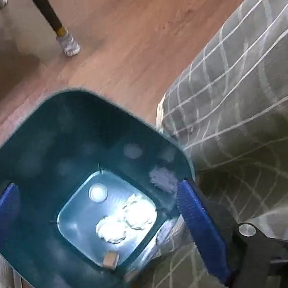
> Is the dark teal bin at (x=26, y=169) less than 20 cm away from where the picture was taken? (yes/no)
no
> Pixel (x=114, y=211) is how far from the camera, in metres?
0.513 m
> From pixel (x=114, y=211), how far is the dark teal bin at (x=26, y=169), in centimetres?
22.9 cm
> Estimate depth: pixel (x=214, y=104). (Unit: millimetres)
258 mm
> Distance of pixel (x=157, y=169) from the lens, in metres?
0.373 m
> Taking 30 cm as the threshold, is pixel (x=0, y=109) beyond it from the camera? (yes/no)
yes
